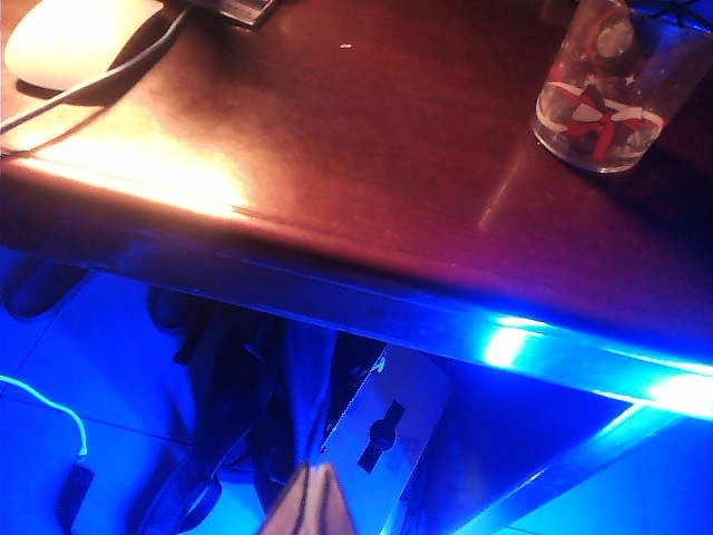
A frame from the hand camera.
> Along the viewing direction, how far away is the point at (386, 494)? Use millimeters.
803 millimeters
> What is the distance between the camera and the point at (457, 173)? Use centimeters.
29.2 centimeters
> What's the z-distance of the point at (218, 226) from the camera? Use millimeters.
244 millimeters
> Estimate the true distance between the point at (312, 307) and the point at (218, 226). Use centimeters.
6.3 centimeters
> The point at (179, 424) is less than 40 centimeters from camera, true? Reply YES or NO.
NO
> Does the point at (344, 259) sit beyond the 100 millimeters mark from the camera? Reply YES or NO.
YES
